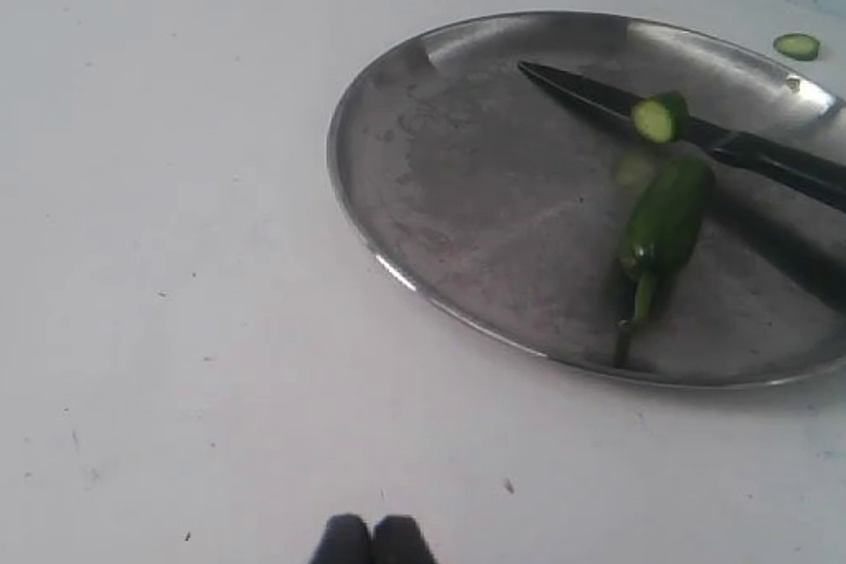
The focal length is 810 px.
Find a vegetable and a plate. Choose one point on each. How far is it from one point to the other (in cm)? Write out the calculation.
Vegetable: at (794, 45), depth ≈ 43.5 cm
Plate: at (492, 197), depth ≈ 33.4 cm
Gap across the image ≈ 20.2 cm
Depth gap = 43.5 − 33.4 = 10.1 cm
Straight-line distance = √(gap across the image² + depth gap²) = √(20.2² + 10.1²) = 22.6 cm
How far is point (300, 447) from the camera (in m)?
0.240
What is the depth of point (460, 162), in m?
0.350
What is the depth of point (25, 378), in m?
0.251
